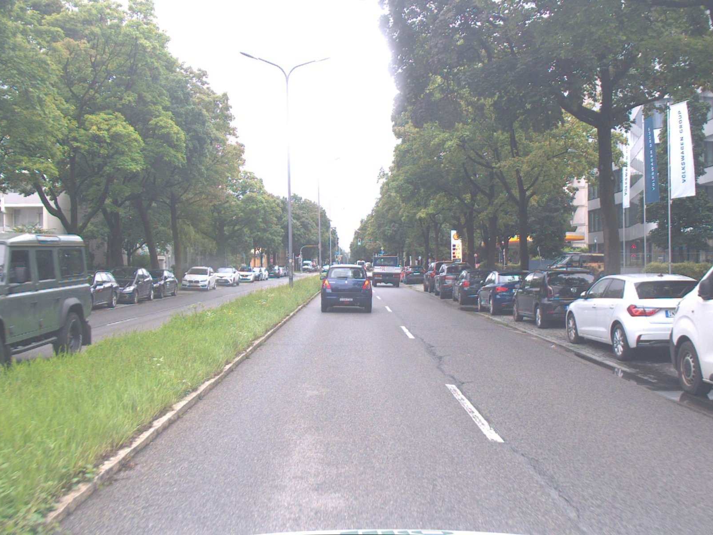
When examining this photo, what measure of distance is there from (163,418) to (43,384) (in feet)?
4.17

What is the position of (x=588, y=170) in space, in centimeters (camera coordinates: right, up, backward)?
(954, 378, -2953)

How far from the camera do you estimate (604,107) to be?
20.1 metres

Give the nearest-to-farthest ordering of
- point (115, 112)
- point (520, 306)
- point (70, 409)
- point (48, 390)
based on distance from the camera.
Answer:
point (70, 409) < point (48, 390) < point (520, 306) < point (115, 112)

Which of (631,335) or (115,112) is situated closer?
(631,335)

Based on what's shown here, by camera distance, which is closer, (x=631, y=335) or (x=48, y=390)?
(x=48, y=390)

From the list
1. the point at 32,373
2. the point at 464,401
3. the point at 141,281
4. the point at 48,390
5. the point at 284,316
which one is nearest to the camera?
the point at 48,390

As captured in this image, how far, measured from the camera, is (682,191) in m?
40.0

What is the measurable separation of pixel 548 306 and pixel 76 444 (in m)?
14.6

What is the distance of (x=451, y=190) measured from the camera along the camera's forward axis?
127 ft

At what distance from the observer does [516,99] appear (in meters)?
19.0

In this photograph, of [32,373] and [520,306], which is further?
[520,306]

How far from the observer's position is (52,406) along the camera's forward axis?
5.81 metres

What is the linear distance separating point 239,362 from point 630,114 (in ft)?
48.8

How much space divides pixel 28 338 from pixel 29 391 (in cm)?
392

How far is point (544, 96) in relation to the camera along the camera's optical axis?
17.3 meters

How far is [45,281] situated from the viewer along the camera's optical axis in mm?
10372

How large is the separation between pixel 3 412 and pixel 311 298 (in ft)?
82.8

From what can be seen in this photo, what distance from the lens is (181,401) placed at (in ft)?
24.6

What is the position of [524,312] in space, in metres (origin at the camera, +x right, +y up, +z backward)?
(4.66, -1.19, -19.96)

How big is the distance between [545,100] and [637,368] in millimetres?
9671

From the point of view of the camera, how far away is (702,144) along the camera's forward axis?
45.3 m

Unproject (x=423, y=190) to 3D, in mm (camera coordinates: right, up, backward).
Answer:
(3840, 4210, -41253)
